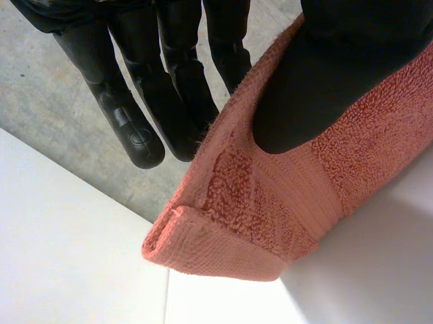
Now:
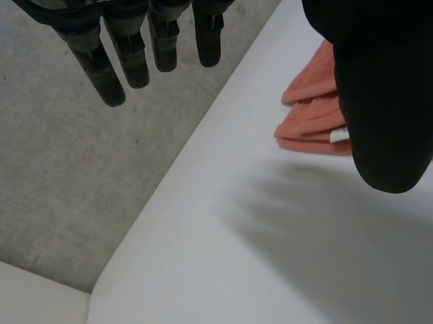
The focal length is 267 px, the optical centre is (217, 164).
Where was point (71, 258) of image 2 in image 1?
[158, 200]
